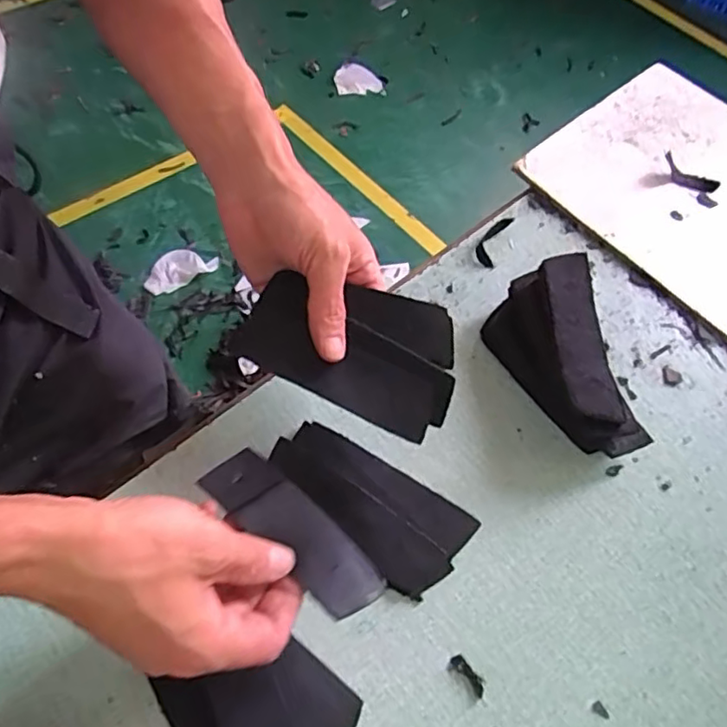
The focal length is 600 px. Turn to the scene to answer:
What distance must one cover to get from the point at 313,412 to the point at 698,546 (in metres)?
0.26

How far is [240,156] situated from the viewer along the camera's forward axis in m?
0.34

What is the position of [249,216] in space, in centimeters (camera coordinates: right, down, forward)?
(-6.8, -8.8, 35.2)

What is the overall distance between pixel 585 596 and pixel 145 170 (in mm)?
1393

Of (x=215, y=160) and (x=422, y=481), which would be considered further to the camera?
(x=422, y=481)

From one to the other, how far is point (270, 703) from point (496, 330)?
0.900 feet

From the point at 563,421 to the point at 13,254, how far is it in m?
0.37

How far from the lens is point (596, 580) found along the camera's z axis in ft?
1.26

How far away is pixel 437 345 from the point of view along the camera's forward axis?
1.197 ft

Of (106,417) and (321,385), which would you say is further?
(106,417)

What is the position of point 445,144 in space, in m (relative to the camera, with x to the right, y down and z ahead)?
(0.214, -0.578, 1.553)

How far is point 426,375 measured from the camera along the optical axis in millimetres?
357

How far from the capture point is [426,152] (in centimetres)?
154.2

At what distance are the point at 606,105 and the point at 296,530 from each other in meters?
0.48

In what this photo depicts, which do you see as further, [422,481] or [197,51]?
[422,481]

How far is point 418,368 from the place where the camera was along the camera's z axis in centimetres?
35.7

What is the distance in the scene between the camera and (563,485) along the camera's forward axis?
1.334 feet

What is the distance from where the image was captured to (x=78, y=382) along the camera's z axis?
0.39m

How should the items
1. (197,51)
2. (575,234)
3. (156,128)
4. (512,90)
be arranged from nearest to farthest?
(197,51) < (575,234) < (156,128) < (512,90)

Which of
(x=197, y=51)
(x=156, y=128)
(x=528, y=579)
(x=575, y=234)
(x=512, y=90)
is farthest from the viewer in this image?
(x=512, y=90)

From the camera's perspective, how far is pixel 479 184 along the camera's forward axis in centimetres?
153.0

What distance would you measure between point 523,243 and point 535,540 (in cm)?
23.4

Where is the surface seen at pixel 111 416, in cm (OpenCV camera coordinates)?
(-16.9, 3.5, 39.5)
